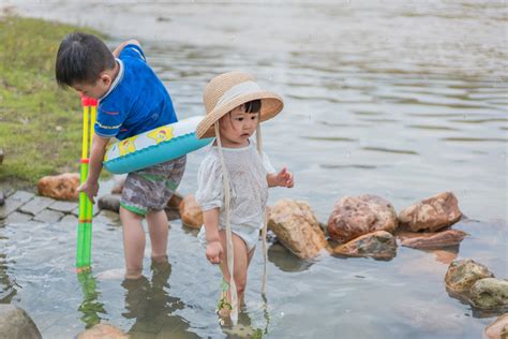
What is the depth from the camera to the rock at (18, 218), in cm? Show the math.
Opposite edges: (4, 219), (32, 217)
Physical size across the line of sight ~ 22.5 cm
Size in pixels = sqrt((32 - 4)**2 + (219 - 217)**2) = 28 px
Focal length ~ 710 px
Distance = focal length * physical size / size in pixels = 710 * 22.5 / 28 = 570.5 cm
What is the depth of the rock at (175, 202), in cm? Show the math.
Opposite edges: (177, 192), (170, 210)
Physical size across the line of sight ~ 17.0 cm
Size in pixels = sqrt((177 - 170)**2 + (210 - 192)**2) = 19 px
Distance = focal length * physical size / size in pixels = 710 * 17.0 / 19 = 635.3 cm
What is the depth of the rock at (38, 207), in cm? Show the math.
Opposite edges: (18, 210), (54, 200)
Physical size across the line of sight ~ 32.0 cm
Size in pixels = sqrt((54 - 18)**2 + (210 - 200)**2) = 37 px
Distance = focal length * physical size / size in pixels = 710 * 32.0 / 37 = 614.1 cm
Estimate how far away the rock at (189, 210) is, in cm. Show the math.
Opposite edges: (188, 195), (195, 229)
Physical size across the line of sight ~ 28.9 cm
Size in pixels = sqrt((195 - 188)**2 + (229 - 195)**2) = 35 px
Distance = focal length * physical size / size in pixels = 710 * 28.9 / 35 = 586.3 cm
